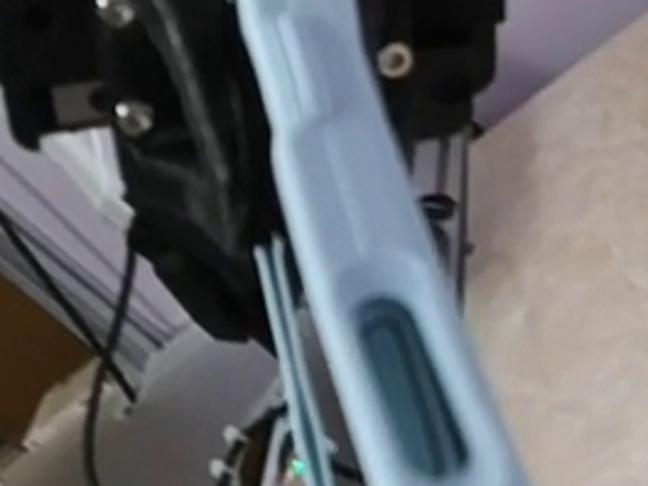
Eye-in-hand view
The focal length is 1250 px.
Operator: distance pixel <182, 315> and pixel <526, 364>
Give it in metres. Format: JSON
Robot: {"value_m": 0.402}
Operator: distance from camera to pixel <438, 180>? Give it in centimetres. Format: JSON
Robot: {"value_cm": 73.2}
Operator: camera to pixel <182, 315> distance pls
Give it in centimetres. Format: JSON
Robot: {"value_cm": 88.3}
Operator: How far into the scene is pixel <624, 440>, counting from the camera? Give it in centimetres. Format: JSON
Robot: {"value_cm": 44.0}
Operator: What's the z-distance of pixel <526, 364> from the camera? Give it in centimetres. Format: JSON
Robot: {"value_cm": 52.6}
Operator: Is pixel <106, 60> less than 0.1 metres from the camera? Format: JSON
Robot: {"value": false}
